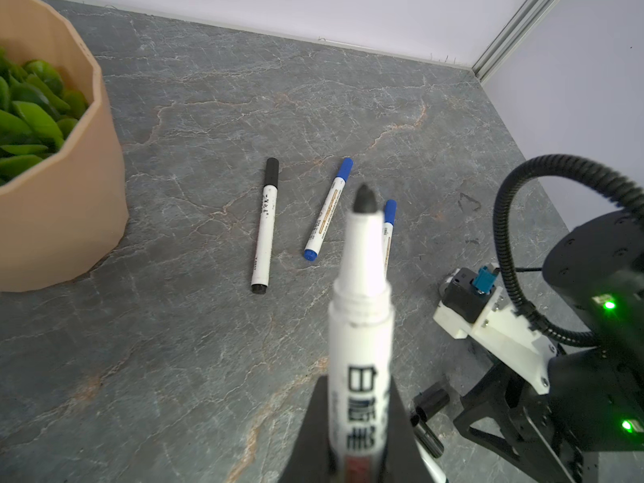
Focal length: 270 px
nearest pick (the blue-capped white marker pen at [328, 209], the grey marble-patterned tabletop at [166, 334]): The grey marble-patterned tabletop.
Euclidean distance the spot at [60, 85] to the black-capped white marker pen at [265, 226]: 0.15 meters.
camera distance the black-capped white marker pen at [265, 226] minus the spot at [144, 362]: 0.05 meters.
